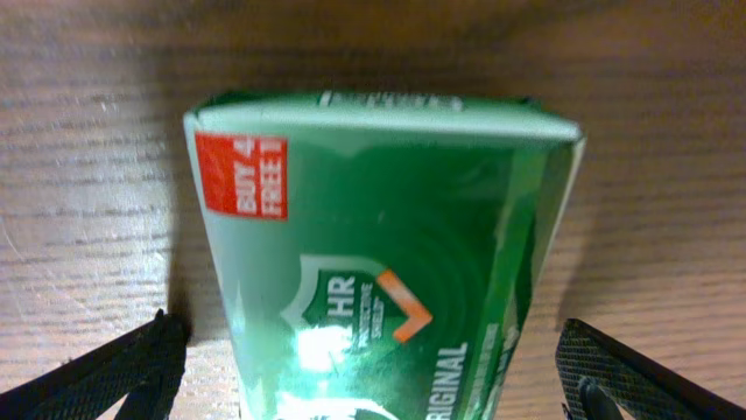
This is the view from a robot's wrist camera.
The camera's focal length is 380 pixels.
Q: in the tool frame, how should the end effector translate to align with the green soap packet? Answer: 0.3 cm right, 5.0 cm up.
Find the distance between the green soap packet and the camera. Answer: Around 5.3 cm.
